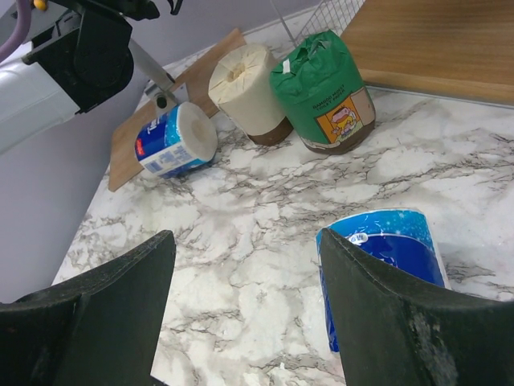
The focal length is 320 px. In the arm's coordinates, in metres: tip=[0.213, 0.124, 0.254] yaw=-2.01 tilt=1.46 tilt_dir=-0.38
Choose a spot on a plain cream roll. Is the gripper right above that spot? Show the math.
Plain cream roll: at (239, 88)
Spot straight below the gripper: (380, 322)
Error right in the image: about -0.097 m
Error up in the image: about 0.300 m
Image right, in the arm's axes = (cos(yaw), sin(yaw)) = (cos(-2.01), sin(-2.01)) = (-0.425, -0.905)
Image up, in the arm's axes = (-sin(yaw), cos(yaw)) = (0.905, -0.425)
Move = error right * image right + error up * image up = -0.097 * (-0.425, -0.905) + 0.300 * (0.905, -0.425) = (0.313, -0.040) m
Target = tip + move = (0.213, 0.124) + (0.313, -0.040) = (0.526, 0.084) m
Length of the move = sqrt(0.313^2 + (-0.040)^2) = 0.316 m
Lined up (within 0.02 m)? 0.316 >= 0.02, so no
